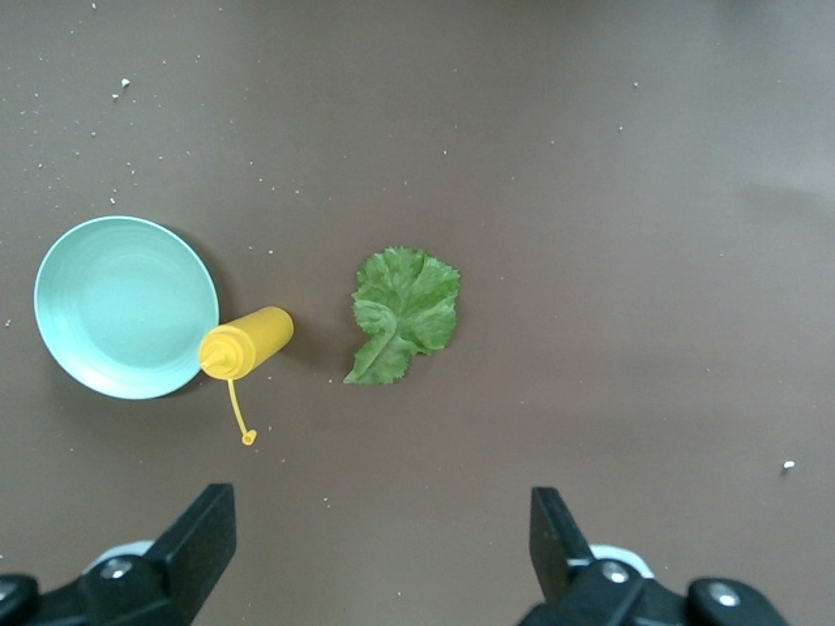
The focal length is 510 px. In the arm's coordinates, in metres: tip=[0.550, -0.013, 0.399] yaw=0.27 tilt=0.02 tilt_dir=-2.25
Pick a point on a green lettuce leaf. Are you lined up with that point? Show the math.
Green lettuce leaf: pixel (405, 299)
Going straight down, the gripper lands at: (413, 324)
Error right in the image ≈ -0.009 m
Error up in the image ≈ 0.027 m
Image right, in the arm's axes = (cos(yaw), sin(yaw)) = (cos(0.27), sin(0.27)) = (0.964, 0.267)
Image up, in the arm's axes = (-sin(yaw), cos(yaw)) = (-0.267, 0.964)
Move = error right * image right + error up * image up = -0.009 * (0.964, 0.267) + 0.027 * (-0.267, 0.964) = (-0.016, 0.024) m
Goal = tip + move = (0.550, -0.013) + (-0.016, 0.024) = (0.534, 0.011) m
Length of the move = sqrt((-0.016)^2 + 0.024^2) = 0.029 m
Lined up (within 0.02 m)? 0.029 >= 0.02, so no
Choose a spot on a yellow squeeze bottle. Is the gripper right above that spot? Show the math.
Yellow squeeze bottle: pixel (236, 346)
Going straight down, the gripper lands at: (413, 324)
Error right in the image ≈ -0.141 m
Error up in the image ≈ 0.005 m (as if seen from straight overhead; perspective puts the point's pixel below the landing spot)
Image right, in the arm's axes = (cos(yaw), sin(yaw)) = (cos(0.27), sin(0.27)) = (0.964, 0.267)
Image up, in the arm's axes = (-sin(yaw), cos(yaw)) = (-0.267, 0.964)
Move = error right * image right + error up * image up = -0.141 * (0.964, 0.267) + 0.005 * (-0.267, 0.964) = (-0.137, -0.033) m
Goal = tip + move = (0.550, -0.013) + (-0.137, -0.033) = (0.413, -0.046) m
Length of the move = sqrt((-0.137)^2 + (-0.033)^2) = 0.141 m
Lined up (within 0.02 m)? 0.141 >= 0.02, so no
